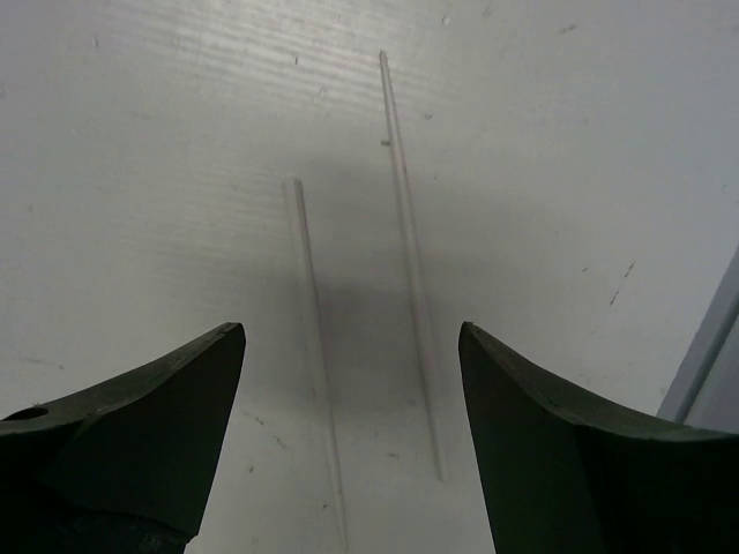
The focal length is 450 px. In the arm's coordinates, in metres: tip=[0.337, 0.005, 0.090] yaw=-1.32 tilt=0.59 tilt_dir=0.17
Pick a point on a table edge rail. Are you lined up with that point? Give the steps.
Table edge rail: at (704, 347)
Going straight down, the gripper lands at: (348, 270)
Offset right in the picture ≈ 0.213 m
Offset up in the picture ≈ -0.055 m
Picture right, in the arm's axes = (cos(yaw), sin(yaw)) = (cos(-1.32), sin(-1.32)) = (0.248, -0.969)
Picture up, in the arm's axes = (-sin(yaw), cos(yaw)) = (0.969, 0.248)
Move = offset right · picture right + offset up · picture up = 0.213 · (0.248, -0.969) + (-0.055) · (0.969, 0.248) = (0.000, -0.220) m
New position = tip + move = (0.337, 0.005) + (0.000, -0.220) = (0.337, -0.215) m
Length of the move = √(0.000² + (-0.220)²) = 0.220 m
Lined up (within 0.02 m)? 0.220 ≥ 0.02, so no
